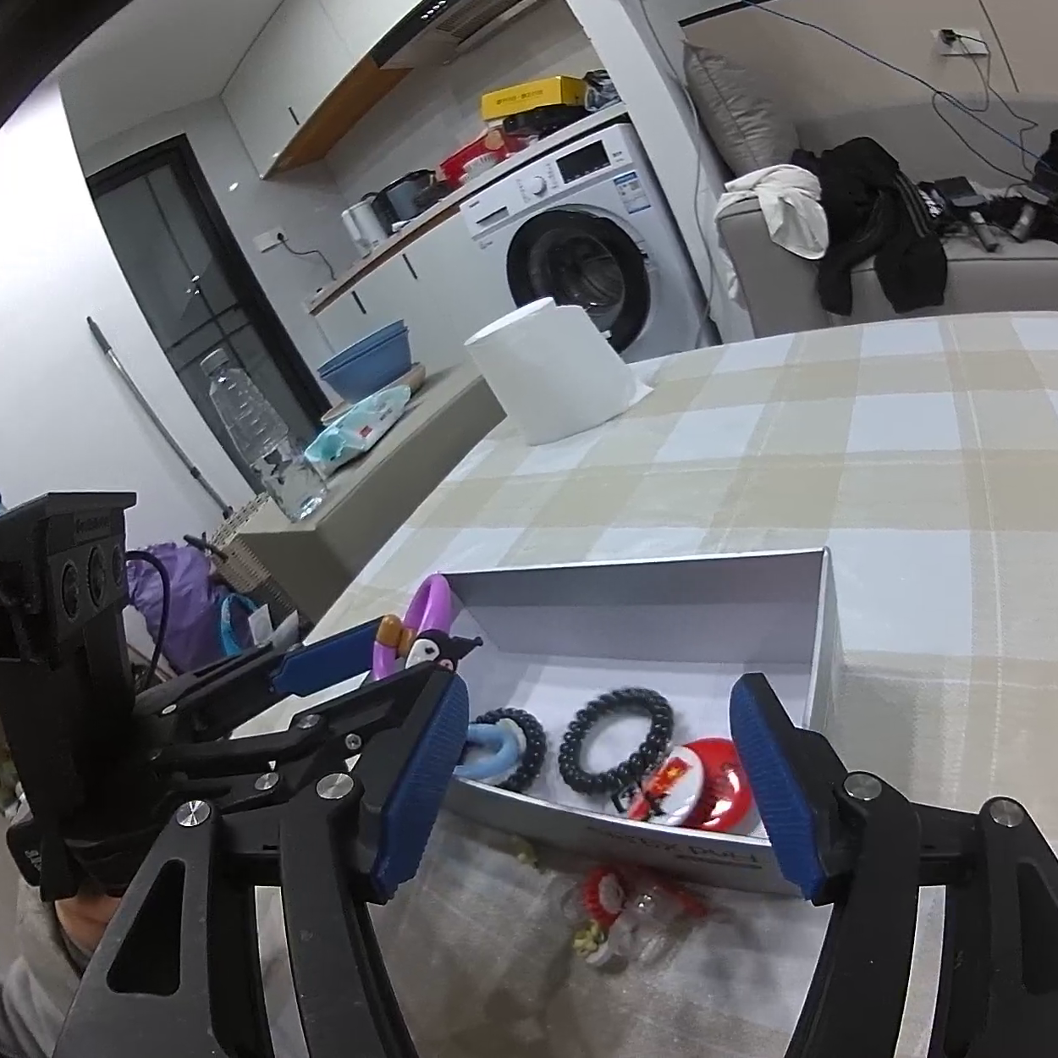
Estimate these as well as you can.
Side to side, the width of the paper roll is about 12 centimetres.
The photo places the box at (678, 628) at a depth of 21 centimetres.
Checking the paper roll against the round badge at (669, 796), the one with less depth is the round badge.
